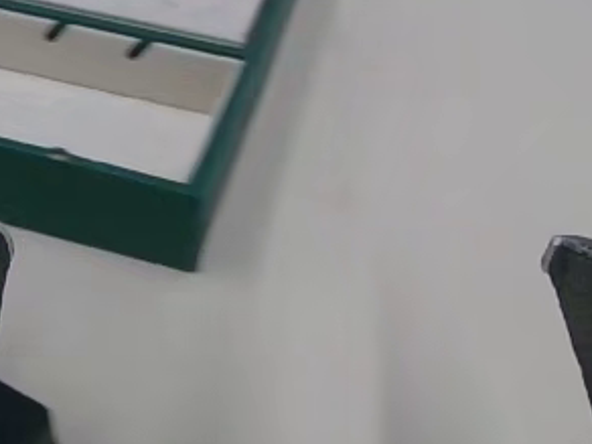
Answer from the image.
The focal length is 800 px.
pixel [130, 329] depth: 15 cm
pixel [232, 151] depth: 19 cm
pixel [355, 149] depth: 21 cm
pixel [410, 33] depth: 26 cm
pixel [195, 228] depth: 16 cm
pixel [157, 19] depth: 20 cm
